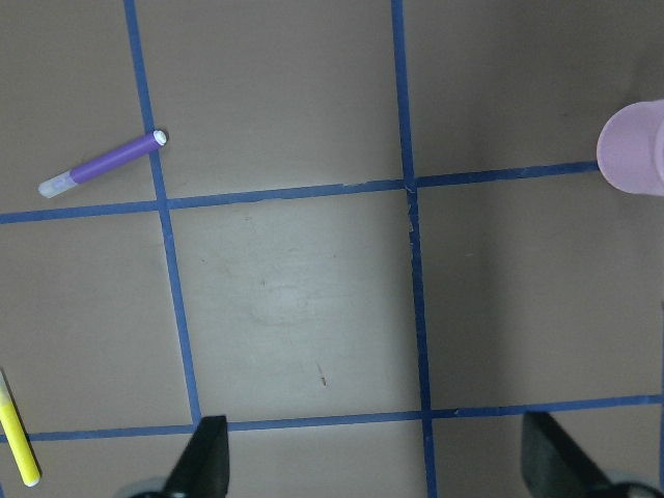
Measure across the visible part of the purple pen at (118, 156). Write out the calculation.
Real span ≈ 13.6 cm
Edge pixels: (41, 192), (165, 135)
Span in the image = √((165 − 41)² + (192 − 135)²) = 136 px
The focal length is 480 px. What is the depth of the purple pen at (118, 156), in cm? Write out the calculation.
Depth = focal length × real span ÷ span in the image = 480 × 13.6 ÷ 136 = 48.0 cm
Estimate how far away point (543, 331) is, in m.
0.476
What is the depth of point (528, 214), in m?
0.455
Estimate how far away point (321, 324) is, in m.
0.485
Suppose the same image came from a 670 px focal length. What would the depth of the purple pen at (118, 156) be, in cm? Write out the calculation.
Depth = focal length × real span ÷ span in the image = 670 × 13.6 ÷ 136 = 67.0 cm
